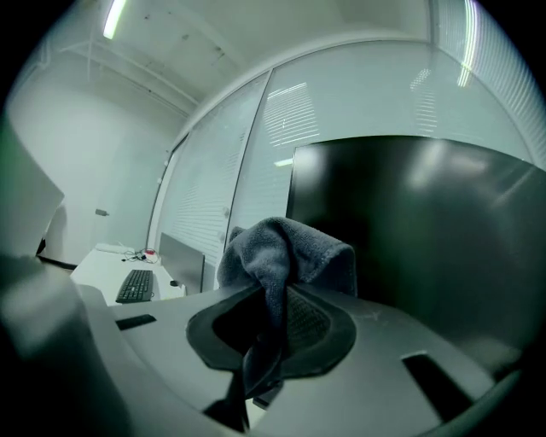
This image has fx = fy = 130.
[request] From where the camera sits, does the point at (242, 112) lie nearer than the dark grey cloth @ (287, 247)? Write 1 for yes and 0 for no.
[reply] 0
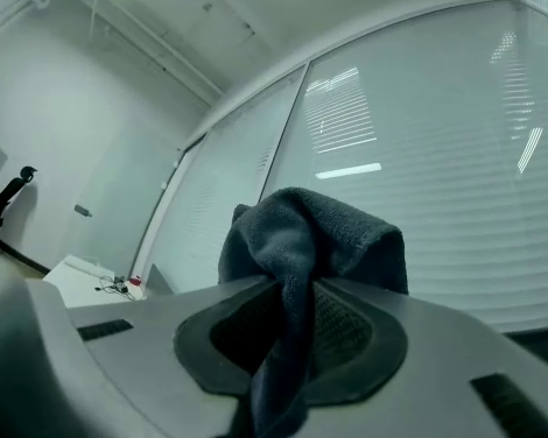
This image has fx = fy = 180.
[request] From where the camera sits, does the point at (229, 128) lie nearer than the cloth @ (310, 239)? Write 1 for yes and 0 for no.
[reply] 0
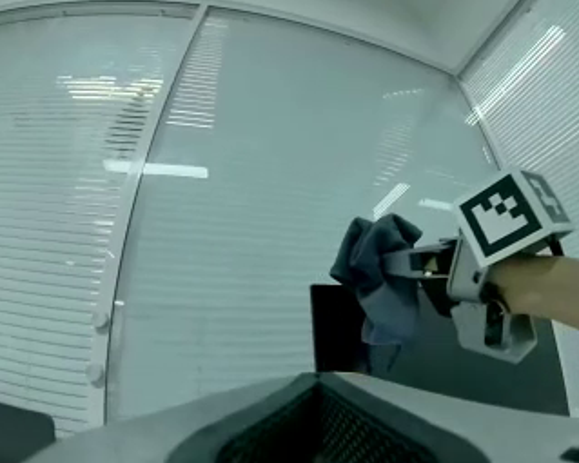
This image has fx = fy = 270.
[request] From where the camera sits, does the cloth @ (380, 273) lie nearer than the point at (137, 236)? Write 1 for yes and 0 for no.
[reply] 1
